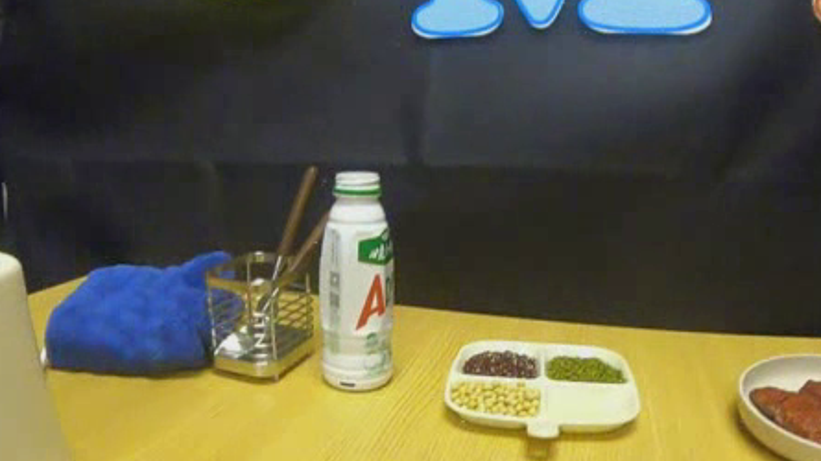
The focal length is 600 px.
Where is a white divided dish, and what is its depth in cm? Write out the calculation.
Location: (541, 388)
Edges: (445, 386), (639, 395)
Span in pixels = √((639 - 445)² + (395 - 386)²) = 194 px
True span ≈ 16.2 cm
Distance = focal length × true span / span in pixels = 600 × 16.2 / 194 = 50.1 cm
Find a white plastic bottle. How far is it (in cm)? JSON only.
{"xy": [356, 283], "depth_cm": 49.9}
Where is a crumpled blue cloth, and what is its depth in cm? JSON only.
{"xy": [128, 318], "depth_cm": 51.4}
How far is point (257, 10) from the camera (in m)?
0.750
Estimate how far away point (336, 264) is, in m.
0.496
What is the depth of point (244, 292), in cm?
53.1
